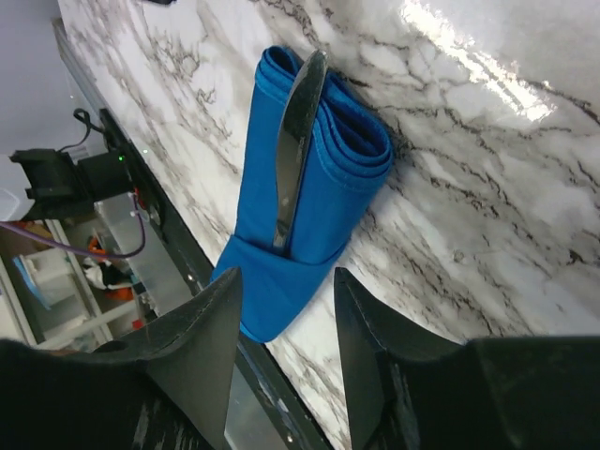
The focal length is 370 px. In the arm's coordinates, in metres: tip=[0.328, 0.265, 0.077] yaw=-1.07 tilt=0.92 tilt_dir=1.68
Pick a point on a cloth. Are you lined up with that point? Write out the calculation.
Cloth: pixel (351, 155)
Going straight down, the gripper lands at: (384, 224)
Offset right in the picture ≈ -0.004 m
Offset up in the picture ≈ 0.040 m
Picture right, in the arm's axes = (cos(yaw), sin(yaw)) = (cos(-1.07), sin(-1.07)) = (0.480, -0.877)
Picture up, in the arm's axes = (-sin(yaw), cos(yaw)) = (0.877, 0.480)
Move = offset right · picture right + offset up · picture up = -0.004 · (0.480, -0.877) + 0.040 · (0.877, 0.480) = (0.033, 0.023) m
New position = tip + move = (0.328, 0.265) + (0.033, 0.023) = (0.361, 0.288) m
Distance to move = √(0.033² + 0.023²) = 0.040 m
Lined up (within 0.02 m)? 0.040 ≥ 0.02, so no
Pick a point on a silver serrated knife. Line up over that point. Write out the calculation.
Silver serrated knife: pixel (294, 128)
Going straight down, the gripper lands at: (384, 224)
Offset right in the picture ≈ -0.048 m
Offset up in the picture ≈ 0.040 m
Picture right, in the arm's axes = (cos(yaw), sin(yaw)) = (cos(-1.07), sin(-1.07)) = (0.480, -0.877)
Picture up, in the arm's axes = (-sin(yaw), cos(yaw)) = (0.877, 0.480)
Move = offset right · picture right + offset up · picture up = -0.048 · (0.480, -0.877) + 0.040 · (0.877, 0.480) = (0.012, 0.061) m
New position = tip + move = (0.328, 0.265) + (0.012, 0.061) = (0.340, 0.326) m
Distance to move = √(0.012² + 0.061²) = 0.062 m
Lined up to begin with (within 0.02 m)? 0.062 ≥ 0.02, so no
